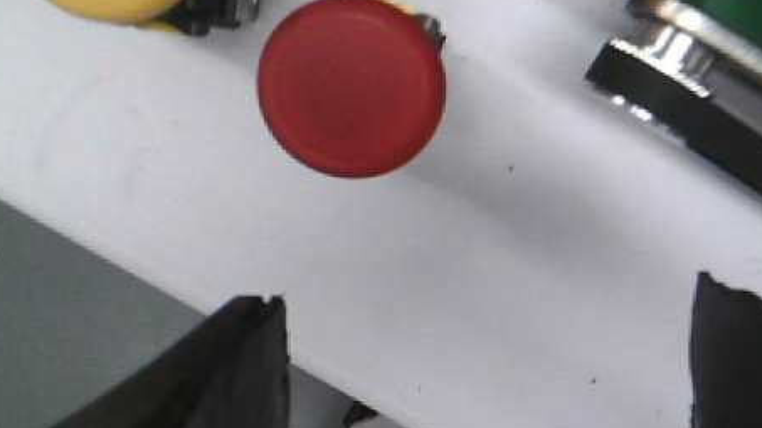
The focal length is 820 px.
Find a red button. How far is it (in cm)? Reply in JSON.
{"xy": [350, 68], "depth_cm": 16.7}
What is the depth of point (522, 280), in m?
0.252
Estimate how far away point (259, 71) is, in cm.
16.8
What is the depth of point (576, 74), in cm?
24.5
